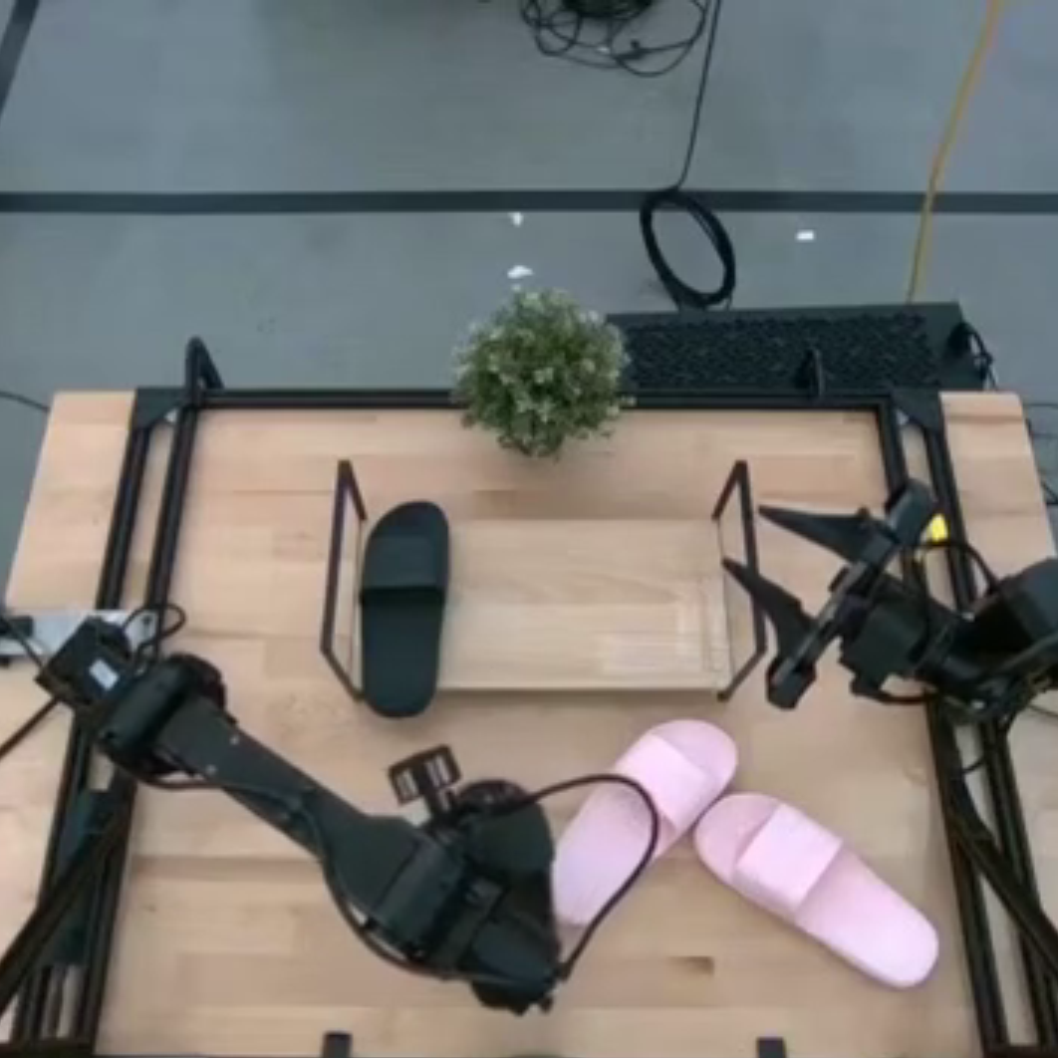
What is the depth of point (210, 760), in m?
0.632
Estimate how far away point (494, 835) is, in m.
0.732
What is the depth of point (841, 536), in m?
0.640
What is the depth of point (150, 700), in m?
0.697
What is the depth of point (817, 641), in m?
0.675
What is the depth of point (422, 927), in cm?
59.1
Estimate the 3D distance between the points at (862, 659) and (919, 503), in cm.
10.7
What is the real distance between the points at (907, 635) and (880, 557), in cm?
6.8
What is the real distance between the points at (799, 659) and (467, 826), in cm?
28.2
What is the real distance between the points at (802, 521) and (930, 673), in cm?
13.5
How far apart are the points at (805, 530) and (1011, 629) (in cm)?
14.1
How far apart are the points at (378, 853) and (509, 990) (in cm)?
13.7
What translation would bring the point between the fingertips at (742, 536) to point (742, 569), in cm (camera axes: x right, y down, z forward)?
0.0, 2.3, 0.2
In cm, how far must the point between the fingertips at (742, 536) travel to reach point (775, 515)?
2.8
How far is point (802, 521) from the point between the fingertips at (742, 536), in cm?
4.2
